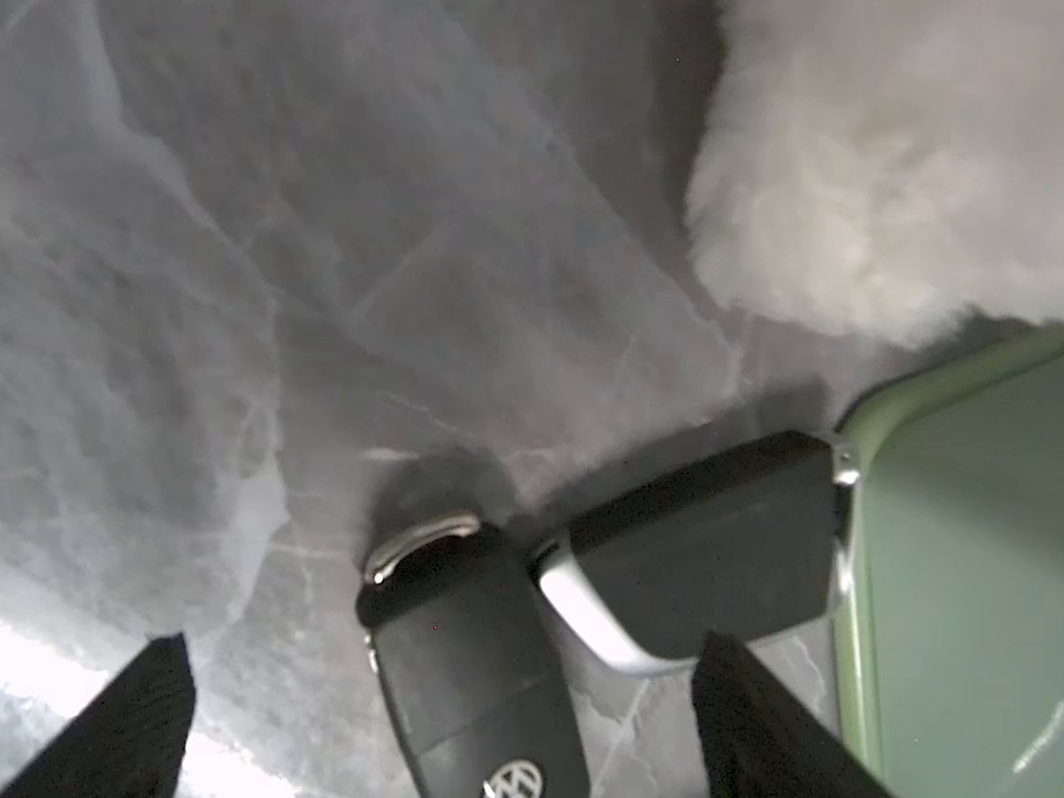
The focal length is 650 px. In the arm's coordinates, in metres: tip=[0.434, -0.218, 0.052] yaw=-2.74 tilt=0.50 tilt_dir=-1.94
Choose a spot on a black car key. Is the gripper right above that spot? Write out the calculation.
Black car key: pixel (464, 658)
Where the gripper would land: (415, 594)
Gap right in the picture: about 0.009 m
Gap up in the picture: about -0.012 m
Picture right, in the arm's axes = (cos(yaw), sin(yaw)) = (cos(-2.74), sin(-2.74)) = (-0.920, -0.391)
Picture up, in the arm's axes = (-sin(yaw), cos(yaw)) = (0.391, -0.920)
Move = gap right * picture right + gap up * picture up = 0.009 * (-0.920, -0.391) + (-0.012) * (0.391, -0.920) = (-0.013, 0.008) m
New position = tip + move = (0.434, -0.218) + (-0.013, 0.008) = (0.421, -0.210) m
Length of the move = sqrt((-0.013)^2 + 0.008^2) = 0.015 m
Lined up (within 0.02 m)? 0.015 < 0.02, so yes
